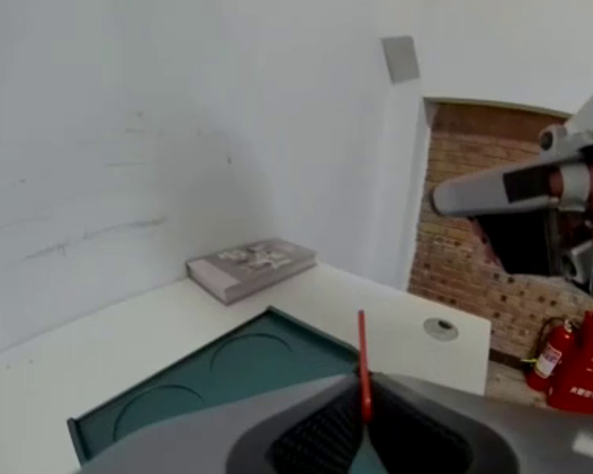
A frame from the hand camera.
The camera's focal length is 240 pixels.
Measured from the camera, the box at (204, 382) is 194 mm away.
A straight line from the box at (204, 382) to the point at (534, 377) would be 1547 mm long.
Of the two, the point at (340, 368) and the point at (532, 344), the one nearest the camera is the point at (340, 368).
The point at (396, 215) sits 1101 mm from the camera.
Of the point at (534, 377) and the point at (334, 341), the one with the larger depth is the point at (534, 377).
